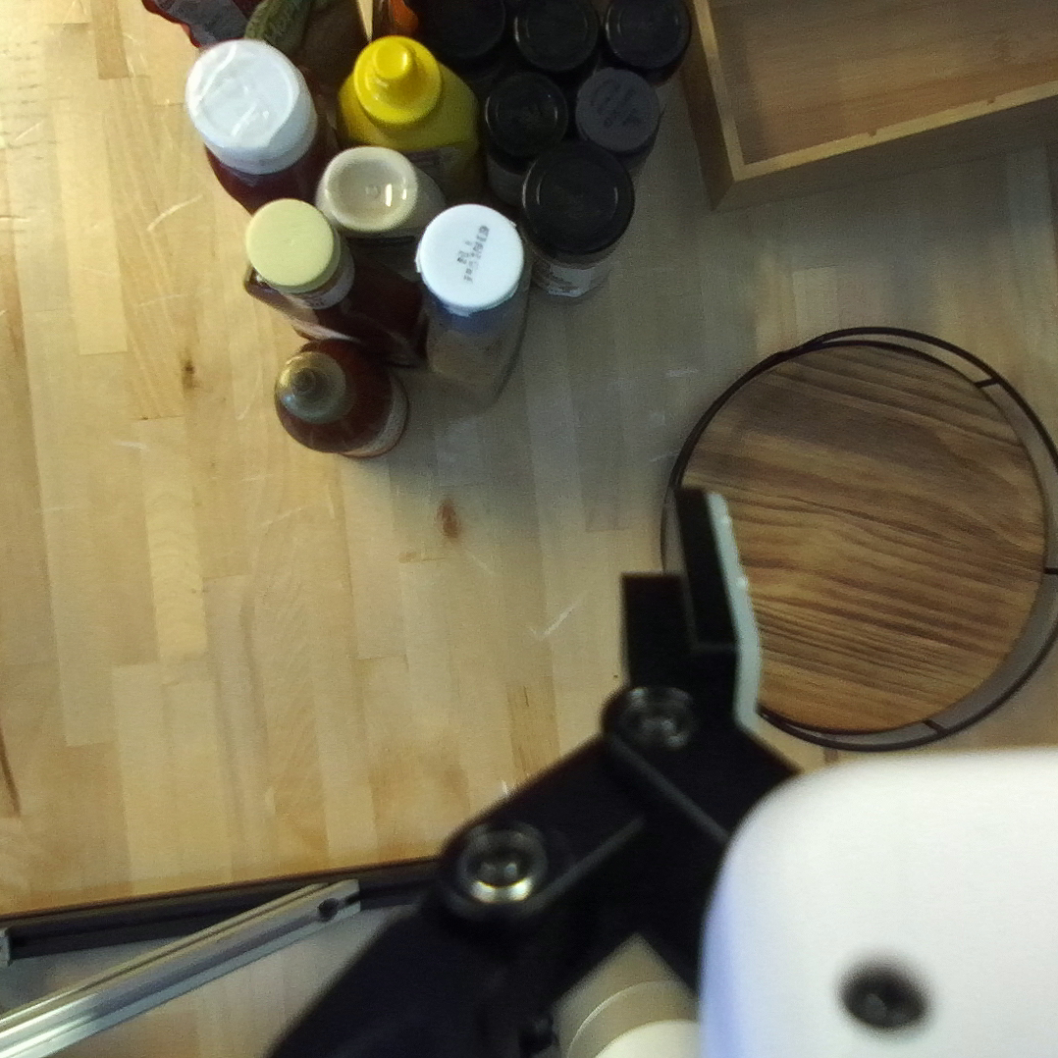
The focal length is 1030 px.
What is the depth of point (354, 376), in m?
0.476
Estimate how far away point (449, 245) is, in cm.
40.5
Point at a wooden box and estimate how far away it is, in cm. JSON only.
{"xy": [846, 87], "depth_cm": 62.3}
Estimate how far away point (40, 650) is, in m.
0.596
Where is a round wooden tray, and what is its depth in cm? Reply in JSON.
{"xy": [860, 449], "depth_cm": 60.7}
